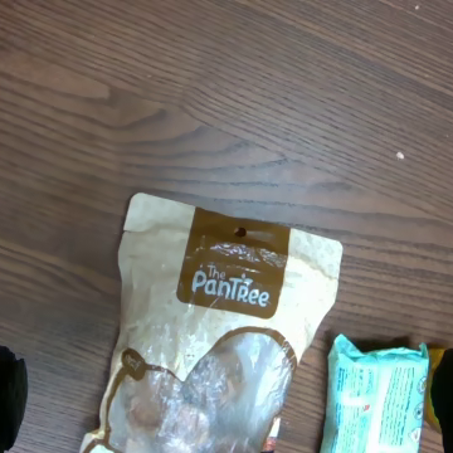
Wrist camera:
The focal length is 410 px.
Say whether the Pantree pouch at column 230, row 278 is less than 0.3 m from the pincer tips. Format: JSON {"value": true}
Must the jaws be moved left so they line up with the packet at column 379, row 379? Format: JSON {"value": false}
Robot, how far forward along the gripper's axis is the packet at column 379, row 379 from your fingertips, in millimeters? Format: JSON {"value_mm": 142}
